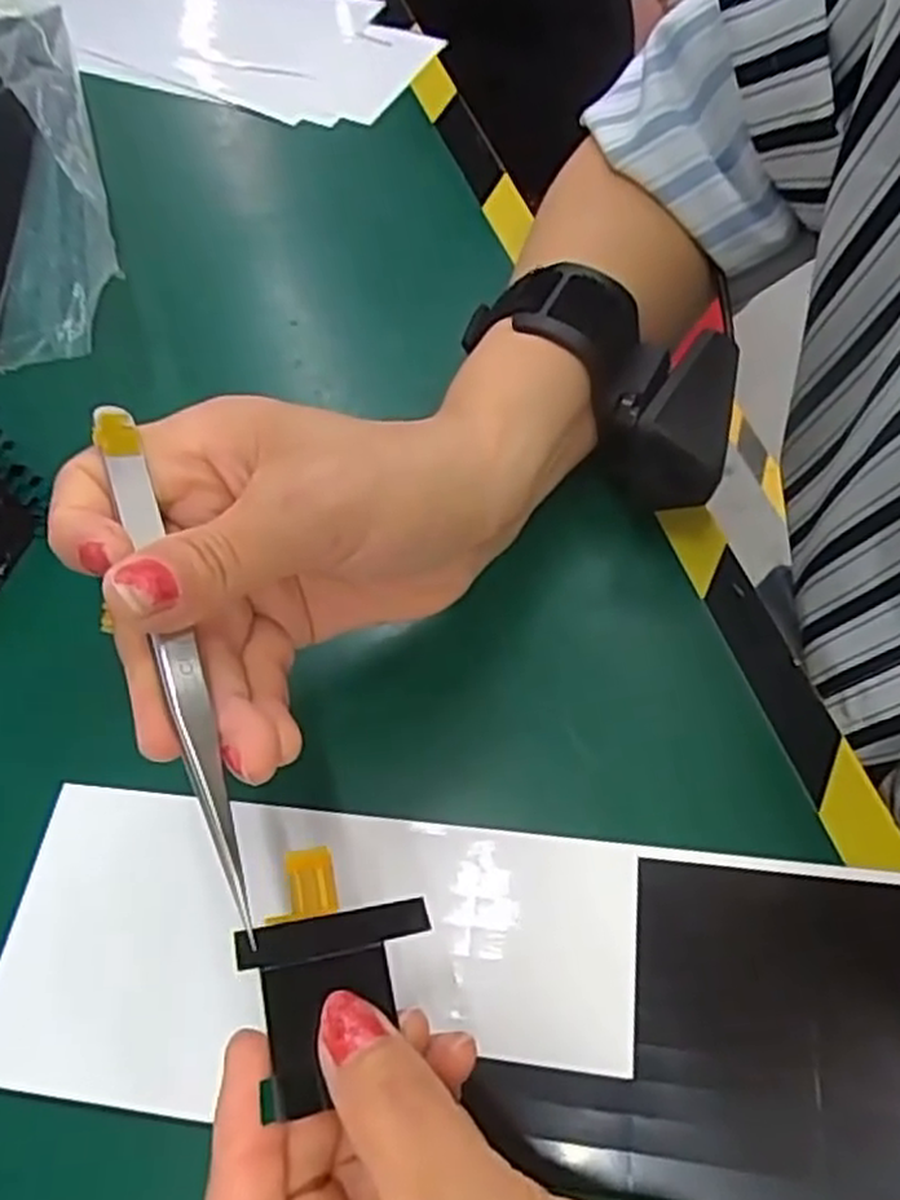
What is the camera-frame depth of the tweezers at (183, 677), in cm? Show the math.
Edges: (103, 406), (255, 951)
True size across the view ≈ 13.0 cm
Size in pixels = √((255 − 103)² + (951 − 406)²) = 566 px
Focal length ≈ 850 px
Distance = focal length × true size ÷ size in pixels = 850 × 13.0 ÷ 566 = 19.5 cm
